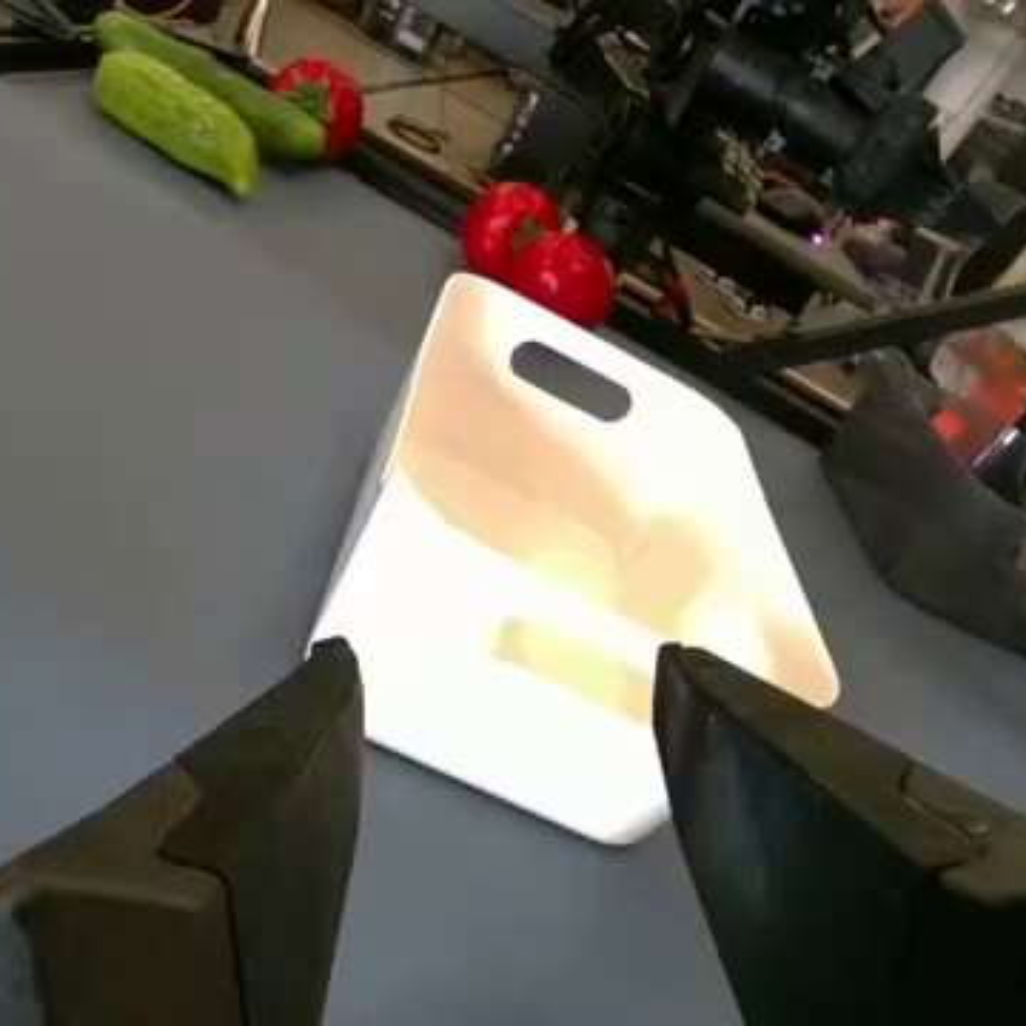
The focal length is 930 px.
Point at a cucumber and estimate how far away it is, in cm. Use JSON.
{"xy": [152, 101], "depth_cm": 54.3}
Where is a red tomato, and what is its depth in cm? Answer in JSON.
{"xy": [323, 89], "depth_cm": 67.0}
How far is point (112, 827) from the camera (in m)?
0.063
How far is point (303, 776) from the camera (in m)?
0.074
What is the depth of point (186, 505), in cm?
30.9
